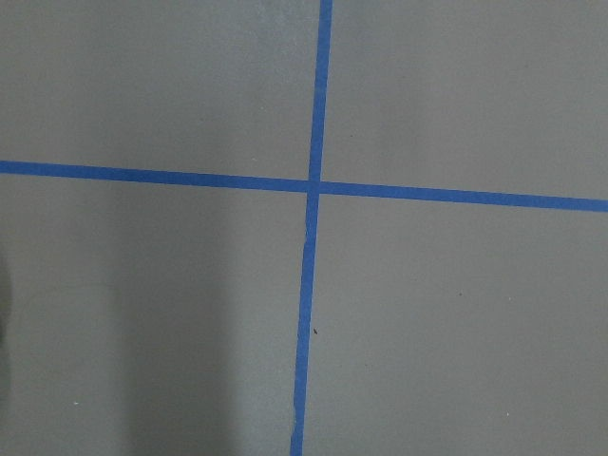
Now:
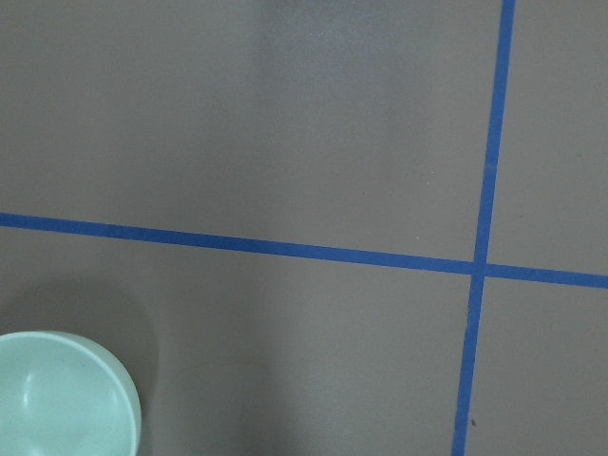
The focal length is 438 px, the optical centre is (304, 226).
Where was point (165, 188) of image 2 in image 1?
[8, 120]
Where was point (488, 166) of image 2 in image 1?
[318, 89]
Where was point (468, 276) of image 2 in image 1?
[304, 194]
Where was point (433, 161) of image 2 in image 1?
[265, 86]
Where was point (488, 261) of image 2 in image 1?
[322, 179]
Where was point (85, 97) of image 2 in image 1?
out of view
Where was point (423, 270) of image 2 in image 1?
[261, 189]
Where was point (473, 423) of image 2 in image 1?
[315, 331]
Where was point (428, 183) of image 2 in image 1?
[262, 107]
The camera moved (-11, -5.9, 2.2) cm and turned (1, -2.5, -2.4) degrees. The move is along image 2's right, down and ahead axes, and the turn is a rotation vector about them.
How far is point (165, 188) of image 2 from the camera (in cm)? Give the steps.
Match in image 1: (8, 120)
Lens distortion: small
Corrected for the turn = (8, 120) rotated by (-1, 2.5, 2.4) degrees = (41, 119)
Parallax in x = 41 - 165 = -124 px
Pixels from centre = 41 - 304 = -263 px
Depth = (focal length × move right - pixels from centre × move ahead) / parallax = (438 × (-11) - (-263) × 2.2) / (-124) = (-4818 - (-578.6)) / (-124) = -4239.4 / (-124) = 34.2 cm
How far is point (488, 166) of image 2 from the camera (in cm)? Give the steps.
Match in image 1: (318, 89)
Lens distortion: small
Corrected for the turn = (318, 89) rotated by (-1, 2.5, 2.4) degrees = (343, 98)
Parallax in x = 343 - 488 = -145 px
Pixels from centre = 343 - 304 = 39 px
Depth = (focal length × move right - pixels from centre × move ahead) / parallax = (438 × (-11) - 39 × 2.2) / (-145) = (-4818 - 85.8) / (-145) = -4903.8 / (-145) = 33.8 cm
